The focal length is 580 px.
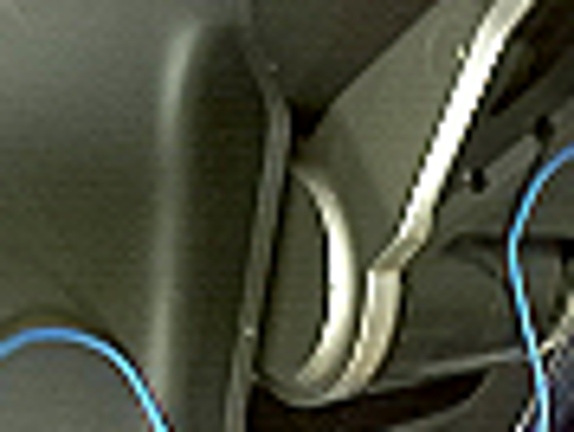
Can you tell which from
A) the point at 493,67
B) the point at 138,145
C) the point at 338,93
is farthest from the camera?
the point at 338,93

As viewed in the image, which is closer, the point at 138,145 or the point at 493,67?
the point at 493,67

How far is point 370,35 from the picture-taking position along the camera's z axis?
0.369 metres

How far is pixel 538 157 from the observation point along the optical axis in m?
0.230

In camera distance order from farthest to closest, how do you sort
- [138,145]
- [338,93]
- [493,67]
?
[338,93] → [138,145] → [493,67]

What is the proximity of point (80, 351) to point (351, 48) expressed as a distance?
0.230m

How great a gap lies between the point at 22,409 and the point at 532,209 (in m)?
0.238

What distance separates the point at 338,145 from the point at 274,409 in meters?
0.170

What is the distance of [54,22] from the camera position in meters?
0.248

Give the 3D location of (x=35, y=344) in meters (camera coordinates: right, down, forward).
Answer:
(-0.104, 0.054, 0.254)

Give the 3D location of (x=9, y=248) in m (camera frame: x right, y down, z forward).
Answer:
(-0.110, 0.013, 0.246)

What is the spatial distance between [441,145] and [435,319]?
0.082m

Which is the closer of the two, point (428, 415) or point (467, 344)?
point (467, 344)

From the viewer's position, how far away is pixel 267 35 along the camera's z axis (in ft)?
1.070

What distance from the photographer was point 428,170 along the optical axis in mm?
219

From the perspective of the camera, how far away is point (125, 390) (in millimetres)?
276

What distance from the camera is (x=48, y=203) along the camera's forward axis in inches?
9.91

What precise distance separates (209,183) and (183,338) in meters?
0.075

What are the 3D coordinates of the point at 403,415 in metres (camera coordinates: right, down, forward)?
(0.073, 0.126, 0.353)

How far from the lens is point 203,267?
27.6 cm

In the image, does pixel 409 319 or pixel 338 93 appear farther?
pixel 338 93

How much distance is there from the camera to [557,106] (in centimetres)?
21.8

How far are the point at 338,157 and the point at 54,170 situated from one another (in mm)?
117
